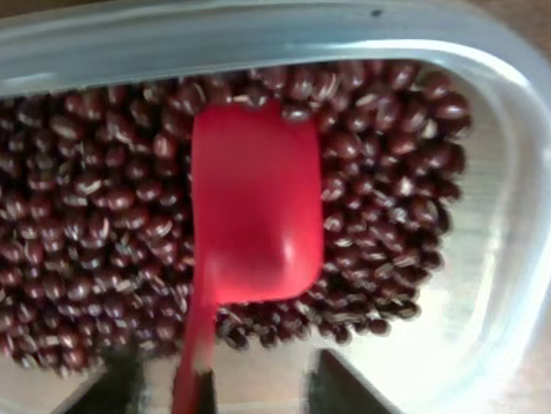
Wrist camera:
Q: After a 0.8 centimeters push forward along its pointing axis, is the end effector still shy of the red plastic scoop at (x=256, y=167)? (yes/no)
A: Yes.
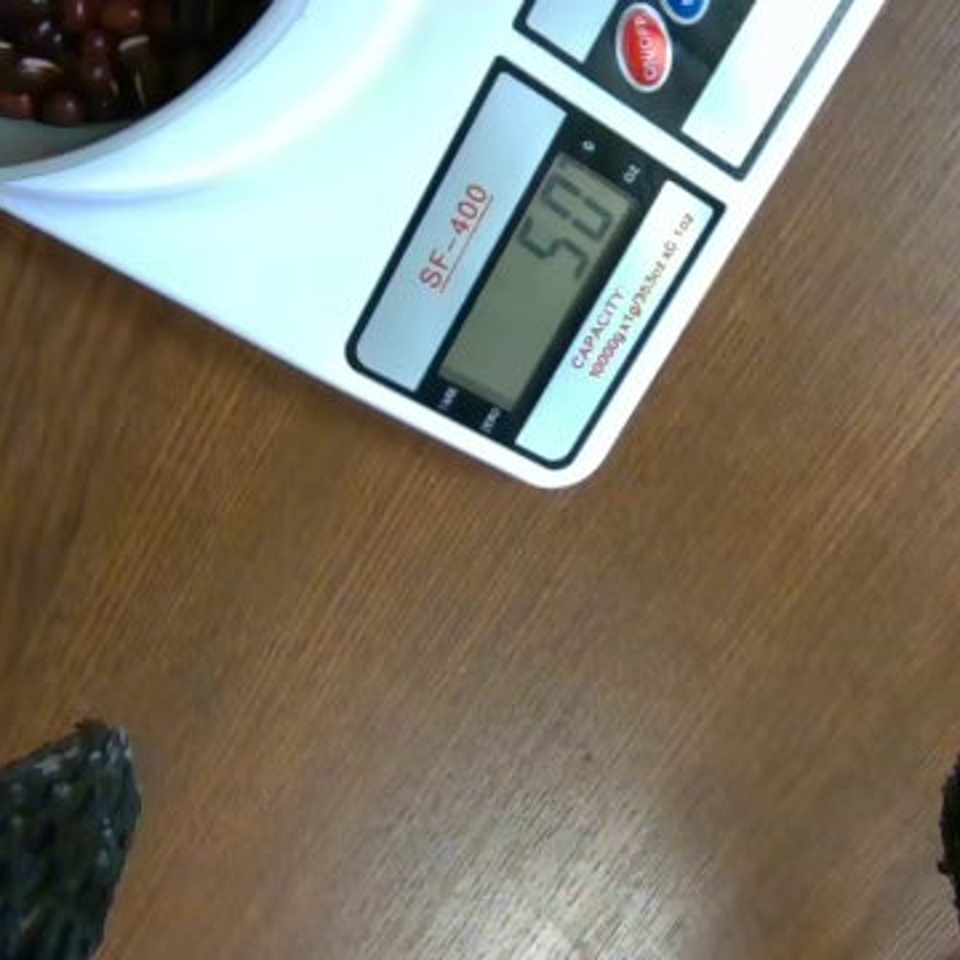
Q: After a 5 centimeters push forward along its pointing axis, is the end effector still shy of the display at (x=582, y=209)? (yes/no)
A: Yes.
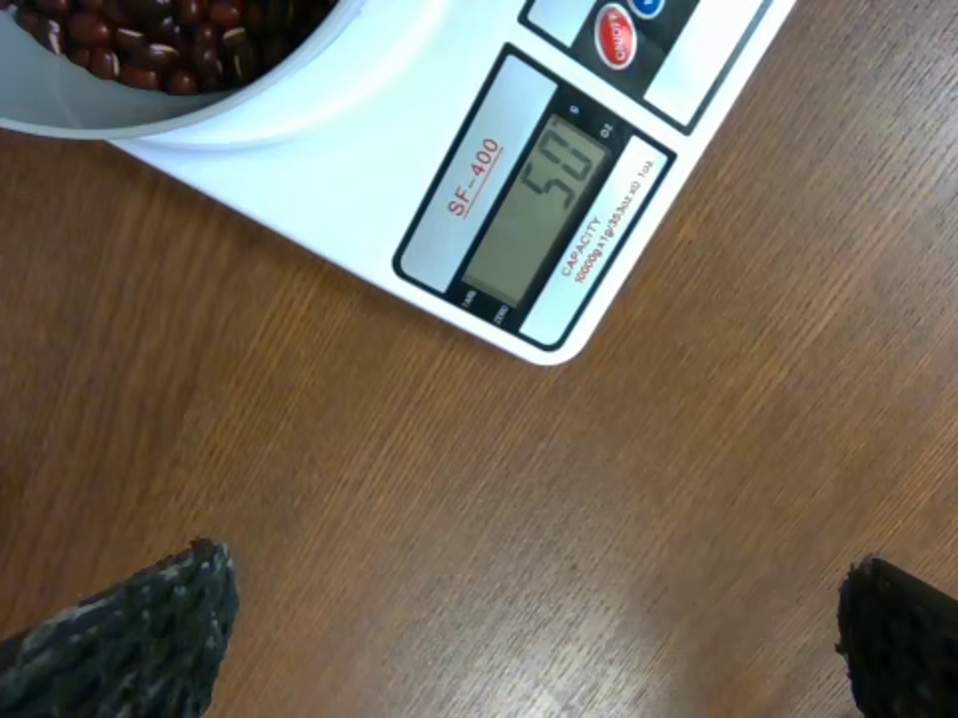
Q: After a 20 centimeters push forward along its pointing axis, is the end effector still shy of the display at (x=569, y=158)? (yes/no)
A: No.
